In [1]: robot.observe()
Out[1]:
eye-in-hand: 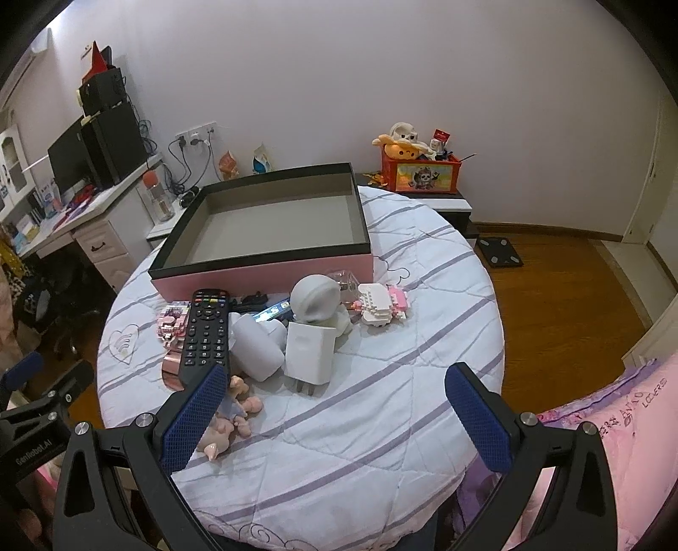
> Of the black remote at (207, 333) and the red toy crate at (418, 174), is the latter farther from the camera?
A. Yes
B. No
A
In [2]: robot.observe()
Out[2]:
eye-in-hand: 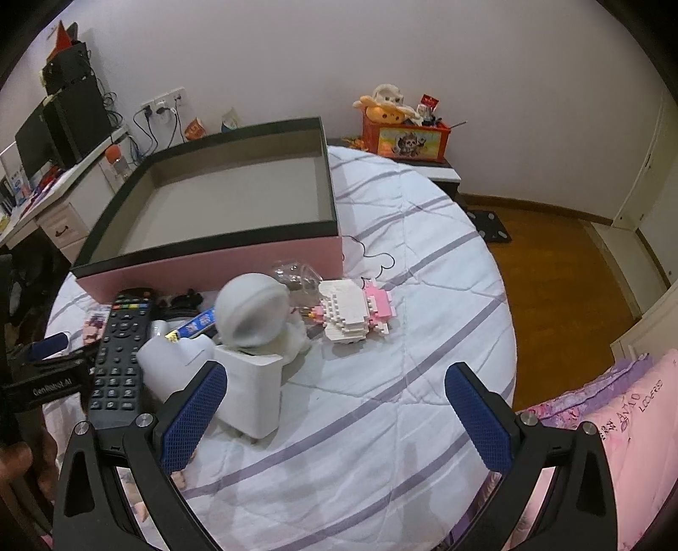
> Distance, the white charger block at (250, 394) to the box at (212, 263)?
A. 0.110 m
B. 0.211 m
A
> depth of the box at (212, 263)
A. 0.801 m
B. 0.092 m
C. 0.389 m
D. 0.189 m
D
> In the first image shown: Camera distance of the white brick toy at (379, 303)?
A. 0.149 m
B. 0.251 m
B
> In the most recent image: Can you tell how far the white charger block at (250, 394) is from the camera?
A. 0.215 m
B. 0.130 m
B
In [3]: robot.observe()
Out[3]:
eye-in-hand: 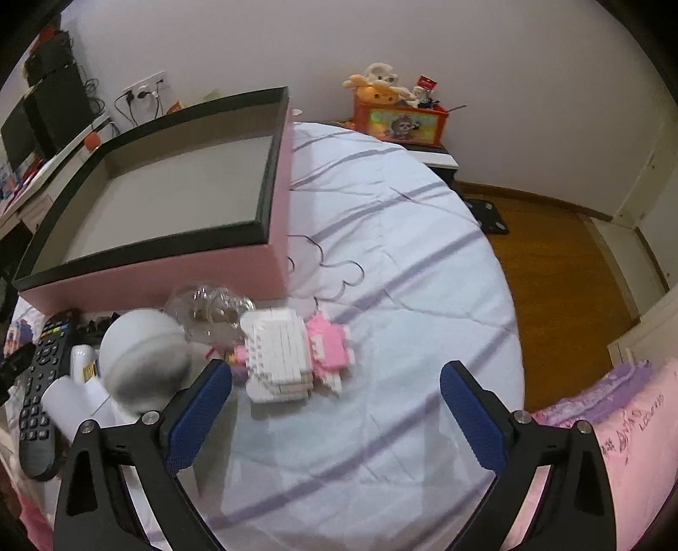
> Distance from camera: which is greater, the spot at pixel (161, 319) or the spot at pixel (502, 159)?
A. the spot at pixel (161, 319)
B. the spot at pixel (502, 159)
B
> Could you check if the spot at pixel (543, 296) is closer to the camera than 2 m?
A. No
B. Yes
B
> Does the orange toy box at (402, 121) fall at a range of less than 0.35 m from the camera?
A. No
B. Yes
A
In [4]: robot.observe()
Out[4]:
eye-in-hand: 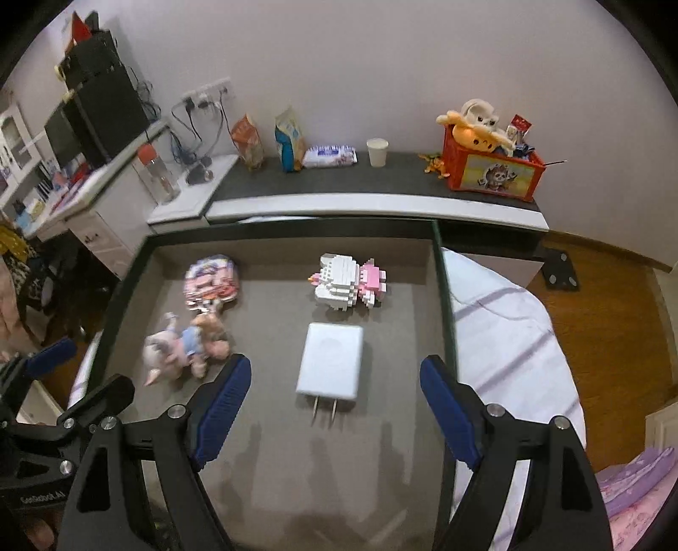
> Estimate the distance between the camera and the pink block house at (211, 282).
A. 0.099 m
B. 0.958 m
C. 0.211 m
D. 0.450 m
C
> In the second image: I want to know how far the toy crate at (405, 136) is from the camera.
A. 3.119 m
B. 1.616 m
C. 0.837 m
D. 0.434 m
C
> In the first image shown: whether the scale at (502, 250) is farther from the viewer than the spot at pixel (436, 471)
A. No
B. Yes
B
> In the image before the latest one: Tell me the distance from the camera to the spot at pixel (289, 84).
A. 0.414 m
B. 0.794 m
B
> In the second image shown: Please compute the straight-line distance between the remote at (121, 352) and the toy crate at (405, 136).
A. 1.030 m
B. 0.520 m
A
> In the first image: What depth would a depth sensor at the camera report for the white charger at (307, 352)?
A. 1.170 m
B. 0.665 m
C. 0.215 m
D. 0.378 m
C
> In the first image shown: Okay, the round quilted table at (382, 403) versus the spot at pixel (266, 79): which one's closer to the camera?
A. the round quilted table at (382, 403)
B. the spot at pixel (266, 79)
A
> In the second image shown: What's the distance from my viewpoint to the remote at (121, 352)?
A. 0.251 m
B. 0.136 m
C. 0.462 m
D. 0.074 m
B
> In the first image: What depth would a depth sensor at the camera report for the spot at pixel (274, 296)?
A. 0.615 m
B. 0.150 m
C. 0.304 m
C
